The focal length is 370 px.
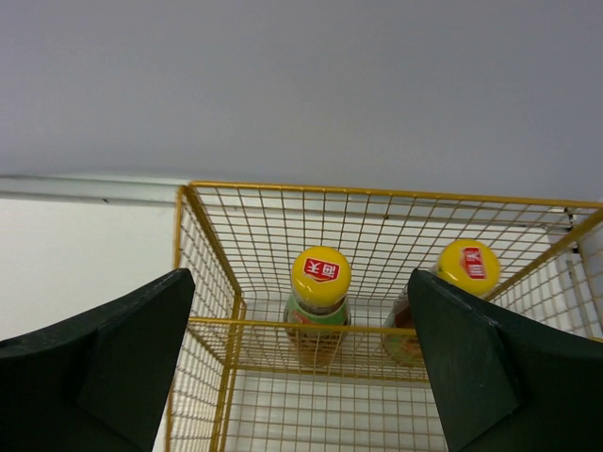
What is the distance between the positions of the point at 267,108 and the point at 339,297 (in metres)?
0.247

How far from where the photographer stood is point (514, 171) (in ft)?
1.433

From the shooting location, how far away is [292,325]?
212mm

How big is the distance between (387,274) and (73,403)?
1.275ft

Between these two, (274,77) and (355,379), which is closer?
(274,77)

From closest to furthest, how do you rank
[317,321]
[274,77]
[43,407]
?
[43,407]
[317,321]
[274,77]

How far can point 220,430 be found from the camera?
1.179 feet

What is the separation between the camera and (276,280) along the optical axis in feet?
1.411

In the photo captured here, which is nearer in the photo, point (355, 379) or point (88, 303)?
point (355, 379)

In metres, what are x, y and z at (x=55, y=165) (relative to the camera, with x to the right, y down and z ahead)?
(-0.336, -0.082, 0.508)

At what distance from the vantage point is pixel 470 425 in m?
0.093

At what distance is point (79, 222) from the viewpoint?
0.481 m

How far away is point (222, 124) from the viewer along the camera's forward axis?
410 mm

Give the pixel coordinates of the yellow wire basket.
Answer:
(212,254)

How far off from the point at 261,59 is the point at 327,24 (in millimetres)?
67

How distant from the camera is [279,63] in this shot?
1.089ft

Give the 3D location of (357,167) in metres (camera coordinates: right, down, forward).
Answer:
(0.072, -0.070, 0.454)

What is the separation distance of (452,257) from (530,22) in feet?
0.685

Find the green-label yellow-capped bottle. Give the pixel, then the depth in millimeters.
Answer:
[319,274], 199 millimeters
